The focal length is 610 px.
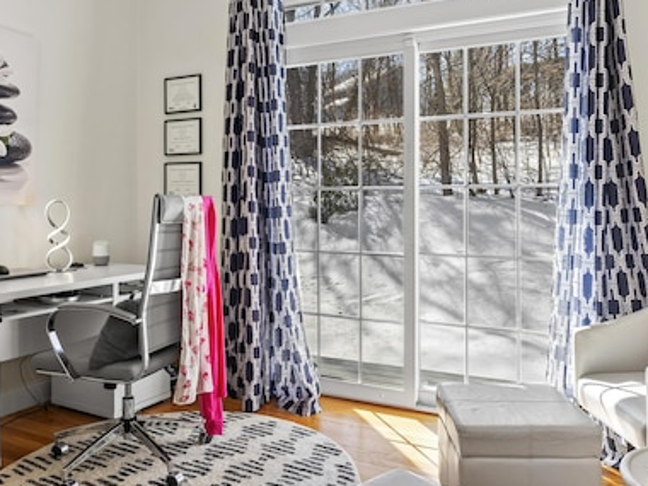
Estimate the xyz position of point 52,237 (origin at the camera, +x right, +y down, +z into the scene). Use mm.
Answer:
(-1687, -36, 3759)

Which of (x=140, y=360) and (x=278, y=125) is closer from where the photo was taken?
(x=140, y=360)

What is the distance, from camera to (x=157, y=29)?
4216mm

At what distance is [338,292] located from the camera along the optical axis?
3.85m

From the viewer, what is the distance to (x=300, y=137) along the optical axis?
3891mm

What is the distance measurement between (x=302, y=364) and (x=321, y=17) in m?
2.12

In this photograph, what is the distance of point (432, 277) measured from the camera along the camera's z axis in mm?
3562

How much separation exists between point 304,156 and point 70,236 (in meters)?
1.60

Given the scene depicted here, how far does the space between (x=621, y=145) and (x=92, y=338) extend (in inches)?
106

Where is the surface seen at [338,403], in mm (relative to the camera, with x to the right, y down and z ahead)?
(86, 971, 3789)

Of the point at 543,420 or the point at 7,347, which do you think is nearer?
the point at 543,420

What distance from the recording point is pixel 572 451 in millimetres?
2141

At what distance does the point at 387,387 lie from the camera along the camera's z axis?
3716 mm

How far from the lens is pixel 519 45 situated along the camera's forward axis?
10.5ft

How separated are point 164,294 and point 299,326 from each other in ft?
3.77

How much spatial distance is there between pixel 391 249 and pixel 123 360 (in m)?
1.66

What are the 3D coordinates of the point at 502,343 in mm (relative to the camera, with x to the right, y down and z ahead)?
(978, 547, 3398)

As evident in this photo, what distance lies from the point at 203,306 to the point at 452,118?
172 cm

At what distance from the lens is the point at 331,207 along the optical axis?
3822 millimetres

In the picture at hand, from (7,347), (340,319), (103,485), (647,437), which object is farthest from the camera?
(340,319)

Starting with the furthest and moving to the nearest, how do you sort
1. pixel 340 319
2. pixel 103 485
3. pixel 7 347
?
1. pixel 340 319
2. pixel 7 347
3. pixel 103 485

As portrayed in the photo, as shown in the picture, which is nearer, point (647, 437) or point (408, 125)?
point (647, 437)

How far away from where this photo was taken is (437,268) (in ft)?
11.6
